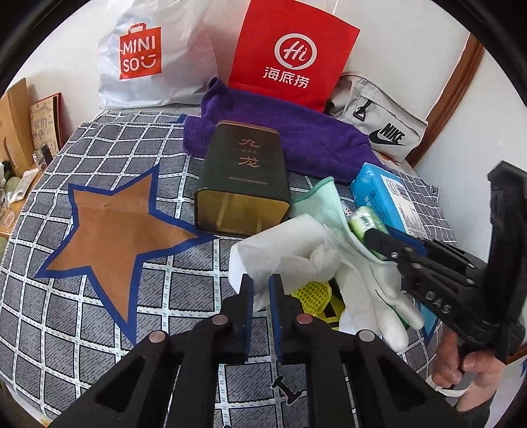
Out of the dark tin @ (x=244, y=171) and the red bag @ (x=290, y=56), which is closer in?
the dark tin
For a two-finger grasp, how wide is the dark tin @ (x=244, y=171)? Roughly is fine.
7 centimeters
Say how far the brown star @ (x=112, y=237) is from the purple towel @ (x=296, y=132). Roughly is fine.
35 centimeters
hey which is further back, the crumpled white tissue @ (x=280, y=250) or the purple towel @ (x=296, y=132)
the purple towel
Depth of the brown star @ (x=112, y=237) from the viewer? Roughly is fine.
16 centimeters
